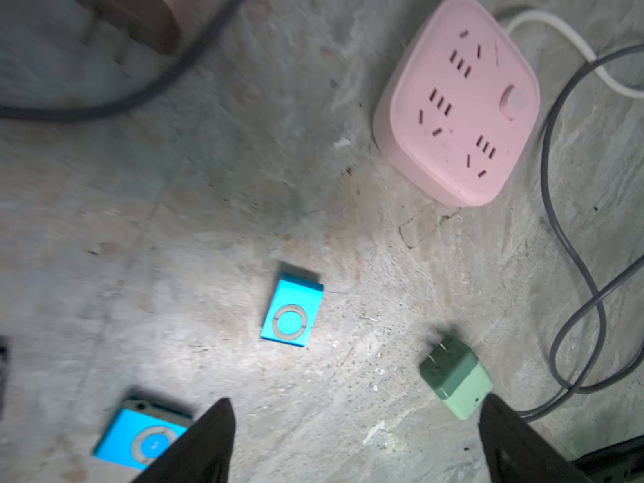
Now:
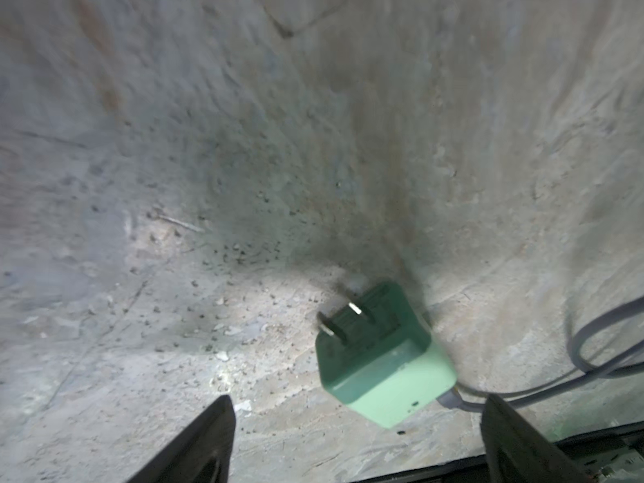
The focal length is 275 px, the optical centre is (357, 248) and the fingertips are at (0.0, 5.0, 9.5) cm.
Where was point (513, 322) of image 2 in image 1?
[514, 356]
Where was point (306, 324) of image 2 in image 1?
[413, 365]
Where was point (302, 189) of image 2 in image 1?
[413, 298]
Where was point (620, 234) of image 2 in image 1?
[551, 299]
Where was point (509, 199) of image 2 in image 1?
[494, 289]
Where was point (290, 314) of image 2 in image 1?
[407, 359]
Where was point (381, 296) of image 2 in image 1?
[450, 342]
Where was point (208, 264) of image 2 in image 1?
[376, 336]
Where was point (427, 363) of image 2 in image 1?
[479, 371]
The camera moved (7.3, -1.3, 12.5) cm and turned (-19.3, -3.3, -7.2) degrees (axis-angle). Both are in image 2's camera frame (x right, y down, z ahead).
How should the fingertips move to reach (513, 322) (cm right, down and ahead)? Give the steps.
Match in image 1: (514, 356)
Lens distortion: small, but non-square pixels can throw off triangulation
Depth ≈ 14.6 cm
Right of the camera ≈ 8.3 cm
Down from the camera ≈ 3.7 cm
From the fingertips = (right, down, depth) - fingertips = (8.3, 3.7, 14.6) - (0.0, 5.0, 9.5) = (8.3, -1.3, 5.1) cm
Between the fingers? no
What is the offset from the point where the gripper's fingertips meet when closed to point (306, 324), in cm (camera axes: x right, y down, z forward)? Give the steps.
Match in image 1: (413, 365)
Lens distortion: small
Corrected for the turn = (413, 365) rotated by (19.3, 3.3, 7.2) degrees = (416, 273)
Shift in x = 416 - 306 = 110 px
Pixels from centre = 416 - 357 = 59 px
Depth = (focal length · move right - pixels from centre · move ahead) / shift = (275 · 7.3 - 59 · 12.5) / 110 = (2007.5 - 737.5) / 110 = 1270 / 110 = 11.5 cm
Right of the camera ≈ -2.1 cm
Down from the camera ≈ 3.0 cm
From the fingertips = (right, down, depth) - fingertips = (-2.1, 3.0, 11.5) - (0.0, 5.0, 9.5) = (-2.1, -2.0, 2.0) cm
Between the fingers? no
